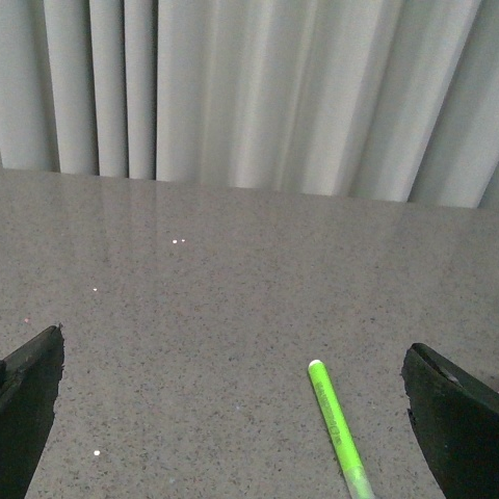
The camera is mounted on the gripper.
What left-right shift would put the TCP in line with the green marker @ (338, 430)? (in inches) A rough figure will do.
4 in right.
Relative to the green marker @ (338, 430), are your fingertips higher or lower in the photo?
Higher.
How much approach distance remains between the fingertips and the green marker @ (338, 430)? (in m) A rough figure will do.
0.13 m forward.
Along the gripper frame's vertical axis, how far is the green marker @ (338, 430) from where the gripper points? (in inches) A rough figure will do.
8 in down.
